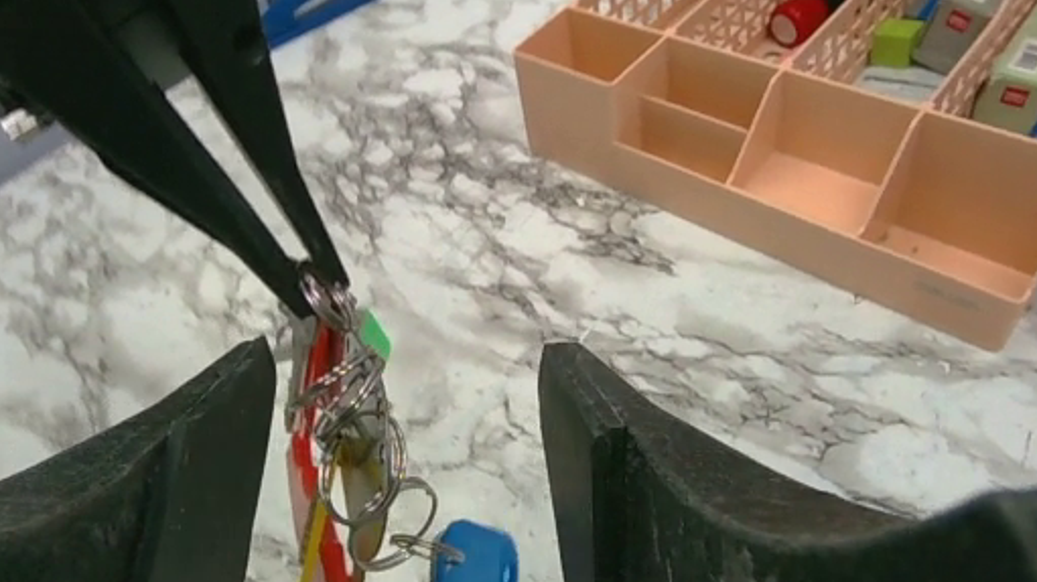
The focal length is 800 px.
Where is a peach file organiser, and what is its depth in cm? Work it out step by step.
Position in the image: (656, 88)
Opposite edges: (516, 58), (995, 58)
Span in the image = 995 − 516 = 479 px
Physical span ≈ 29.2 cm
Distance = focal length × physical span / span in the image = 800 × 29.2 / 479 = 48.8 cm
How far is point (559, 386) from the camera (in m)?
0.131
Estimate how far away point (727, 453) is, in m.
0.092
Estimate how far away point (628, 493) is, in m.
0.086
